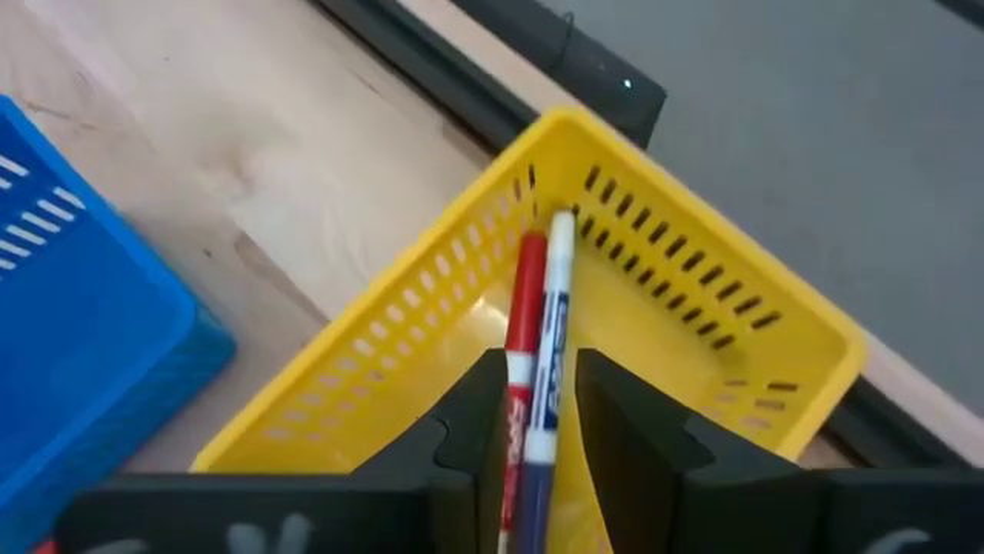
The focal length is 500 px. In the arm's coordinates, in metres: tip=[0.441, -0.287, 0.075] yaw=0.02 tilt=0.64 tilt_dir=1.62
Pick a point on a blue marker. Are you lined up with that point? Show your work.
Blue marker: at (545, 416)
Spot straight below the gripper: (528, 386)
Offset right in the picture ≈ 0.006 m
Offset up in the picture ≈ -0.010 m
Picture right, in the arm's axes = (cos(yaw), sin(yaw)) = (cos(0.02), sin(0.02)) = (1.000, 0.020)
Picture up, in the arm's axes = (-sin(yaw), cos(yaw)) = (-0.020, 1.000)
Move = offset right * picture right + offset up * picture up = 0.006 * (1.000, 0.020) + (-0.010) * (-0.020, 1.000) = (0.006, -0.010) m
New position = tip + move = (0.441, -0.287) + (0.006, -0.010) = (0.447, -0.297) m
Distance to move = sqrt(0.006^2 + (-0.010)^2) = 0.012 m
Lined up (within 0.02 m)? 0.012 < 0.02, so yes
